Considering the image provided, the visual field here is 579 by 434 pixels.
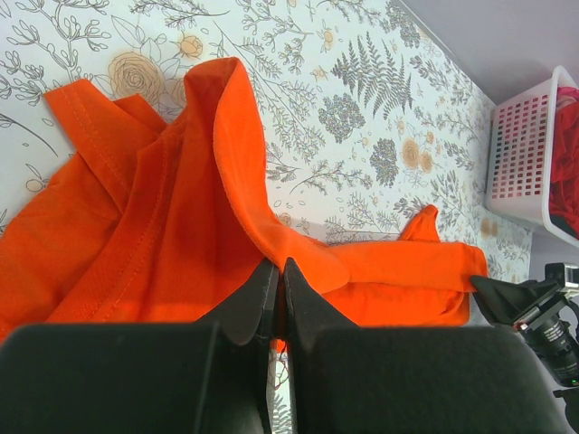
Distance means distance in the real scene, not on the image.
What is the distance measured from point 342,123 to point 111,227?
266 mm

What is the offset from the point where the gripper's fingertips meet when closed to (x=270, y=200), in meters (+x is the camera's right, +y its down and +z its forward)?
(-0.009, -0.037, 0.186)

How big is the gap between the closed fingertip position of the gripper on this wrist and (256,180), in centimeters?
12.2

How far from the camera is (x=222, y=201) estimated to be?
0.860 ft

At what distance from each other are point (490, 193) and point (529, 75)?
0.700 ft

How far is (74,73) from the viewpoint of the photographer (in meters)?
0.234

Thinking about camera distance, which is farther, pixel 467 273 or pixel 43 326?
pixel 467 273

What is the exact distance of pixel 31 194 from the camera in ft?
0.724

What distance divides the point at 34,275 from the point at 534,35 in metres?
0.675

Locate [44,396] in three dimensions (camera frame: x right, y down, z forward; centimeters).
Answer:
(-2.0, 1.5, 2.9)

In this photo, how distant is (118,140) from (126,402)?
9.61 inches

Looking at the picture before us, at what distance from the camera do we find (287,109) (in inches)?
13.65

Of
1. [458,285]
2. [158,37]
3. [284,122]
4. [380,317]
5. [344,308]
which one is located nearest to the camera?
[158,37]

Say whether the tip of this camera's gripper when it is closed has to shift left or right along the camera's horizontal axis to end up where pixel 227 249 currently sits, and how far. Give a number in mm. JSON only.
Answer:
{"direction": "left", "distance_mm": 40}

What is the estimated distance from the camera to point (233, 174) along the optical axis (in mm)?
177

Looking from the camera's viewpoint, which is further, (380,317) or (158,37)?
(380,317)

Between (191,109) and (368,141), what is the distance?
0.246 m

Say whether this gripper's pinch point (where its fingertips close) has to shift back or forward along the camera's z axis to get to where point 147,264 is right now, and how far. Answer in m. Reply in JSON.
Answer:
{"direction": "forward", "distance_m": 0.100}

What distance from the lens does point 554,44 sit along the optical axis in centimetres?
52.7

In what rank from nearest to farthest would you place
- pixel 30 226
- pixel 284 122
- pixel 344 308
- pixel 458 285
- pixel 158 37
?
1. pixel 30 226
2. pixel 158 37
3. pixel 284 122
4. pixel 344 308
5. pixel 458 285

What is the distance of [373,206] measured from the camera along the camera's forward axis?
1.413 feet

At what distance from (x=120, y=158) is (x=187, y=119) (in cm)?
5.3

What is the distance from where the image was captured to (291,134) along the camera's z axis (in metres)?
0.350

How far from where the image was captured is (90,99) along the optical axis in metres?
0.231

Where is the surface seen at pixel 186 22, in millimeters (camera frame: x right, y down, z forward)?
(-77, -159, 282)

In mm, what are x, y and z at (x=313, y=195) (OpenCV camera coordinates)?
(32, -26, 369)

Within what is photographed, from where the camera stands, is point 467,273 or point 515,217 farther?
point 515,217
